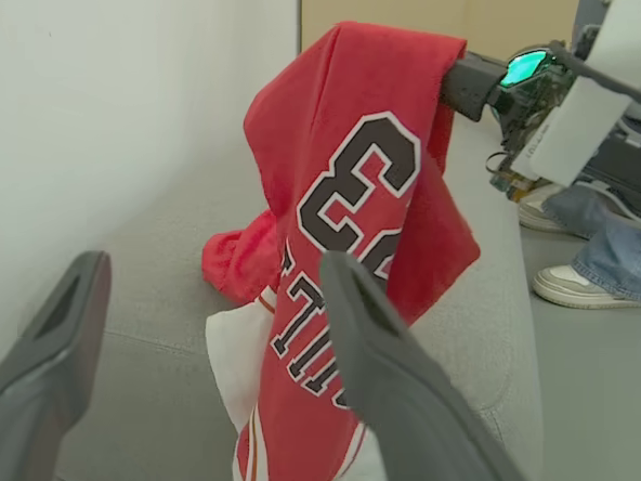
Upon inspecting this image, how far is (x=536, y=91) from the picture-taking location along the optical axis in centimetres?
26.9

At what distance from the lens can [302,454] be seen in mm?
400

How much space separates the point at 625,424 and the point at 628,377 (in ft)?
0.425

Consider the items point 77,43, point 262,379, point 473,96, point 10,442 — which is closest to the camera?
point 10,442

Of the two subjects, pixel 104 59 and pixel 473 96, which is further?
pixel 104 59

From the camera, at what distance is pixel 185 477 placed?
552 mm

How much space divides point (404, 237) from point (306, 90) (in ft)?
0.345

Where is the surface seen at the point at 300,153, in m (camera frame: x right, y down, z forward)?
(-0.013, -0.055, 0.334)

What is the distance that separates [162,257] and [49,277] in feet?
1.520

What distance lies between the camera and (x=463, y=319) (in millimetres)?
556

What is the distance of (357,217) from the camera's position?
0.313m

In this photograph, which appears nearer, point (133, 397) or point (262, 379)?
point (262, 379)

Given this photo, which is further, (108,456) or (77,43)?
(77,43)

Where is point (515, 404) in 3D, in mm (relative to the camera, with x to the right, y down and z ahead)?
(171, 145, 502)

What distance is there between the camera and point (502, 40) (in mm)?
1873

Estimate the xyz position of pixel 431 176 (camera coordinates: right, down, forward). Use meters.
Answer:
(0.059, -0.036, 0.302)

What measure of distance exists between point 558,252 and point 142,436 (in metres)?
1.217

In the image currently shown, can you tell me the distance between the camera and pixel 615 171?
0.855ft

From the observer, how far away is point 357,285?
3.90 inches

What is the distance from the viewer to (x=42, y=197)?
0.907 meters

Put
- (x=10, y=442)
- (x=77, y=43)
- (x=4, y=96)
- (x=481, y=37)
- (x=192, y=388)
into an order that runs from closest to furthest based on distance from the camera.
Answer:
(x=10, y=442) → (x=192, y=388) → (x=4, y=96) → (x=77, y=43) → (x=481, y=37)

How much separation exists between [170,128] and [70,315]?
129.2cm

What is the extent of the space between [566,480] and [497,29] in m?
1.503
